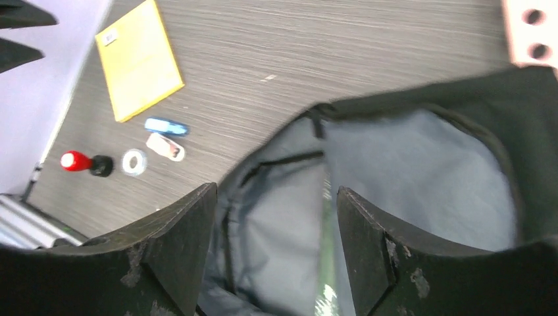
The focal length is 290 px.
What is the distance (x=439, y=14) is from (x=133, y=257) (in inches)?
19.17

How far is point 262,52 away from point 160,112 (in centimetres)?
21.7

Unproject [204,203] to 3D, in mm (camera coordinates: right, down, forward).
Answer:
(-35, 20, 129)

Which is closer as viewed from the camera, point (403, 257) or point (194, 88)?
point (403, 257)

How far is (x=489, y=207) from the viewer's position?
1.018 ft

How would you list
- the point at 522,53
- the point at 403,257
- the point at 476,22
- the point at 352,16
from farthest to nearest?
1. the point at 352,16
2. the point at 476,22
3. the point at 522,53
4. the point at 403,257

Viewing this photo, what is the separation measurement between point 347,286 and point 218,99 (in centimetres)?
35.1

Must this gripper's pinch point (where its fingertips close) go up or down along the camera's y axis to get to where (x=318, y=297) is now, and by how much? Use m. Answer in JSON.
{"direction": "down", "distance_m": 0.149}

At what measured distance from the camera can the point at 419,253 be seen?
0.06 metres

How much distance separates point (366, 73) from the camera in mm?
422

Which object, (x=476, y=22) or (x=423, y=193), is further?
(x=476, y=22)

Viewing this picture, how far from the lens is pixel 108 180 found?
532 mm

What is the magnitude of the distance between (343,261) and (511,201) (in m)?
0.20

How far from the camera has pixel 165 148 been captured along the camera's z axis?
0.46 m

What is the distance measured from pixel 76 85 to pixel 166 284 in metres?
0.69

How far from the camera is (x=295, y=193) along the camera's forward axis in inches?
15.81

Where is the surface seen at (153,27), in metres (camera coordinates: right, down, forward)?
(-0.247, -0.254, 0.548)

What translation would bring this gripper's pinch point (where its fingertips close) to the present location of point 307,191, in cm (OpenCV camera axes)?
(4.1, 2.8, 24.8)

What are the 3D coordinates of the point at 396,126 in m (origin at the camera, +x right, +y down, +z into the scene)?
(0.138, -0.039, 0.340)

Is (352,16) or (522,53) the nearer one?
(522,53)

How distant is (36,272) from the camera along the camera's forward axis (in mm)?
44

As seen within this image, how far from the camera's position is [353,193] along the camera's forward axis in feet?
0.42

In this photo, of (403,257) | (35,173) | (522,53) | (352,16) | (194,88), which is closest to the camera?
(403,257)

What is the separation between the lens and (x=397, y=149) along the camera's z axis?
0.34m

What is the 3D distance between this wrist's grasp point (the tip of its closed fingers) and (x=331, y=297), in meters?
0.24

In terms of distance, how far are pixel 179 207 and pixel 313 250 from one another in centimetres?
30.4

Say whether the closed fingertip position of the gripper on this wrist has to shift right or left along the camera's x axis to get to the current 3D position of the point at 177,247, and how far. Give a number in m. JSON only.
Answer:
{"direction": "left", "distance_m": 0.032}
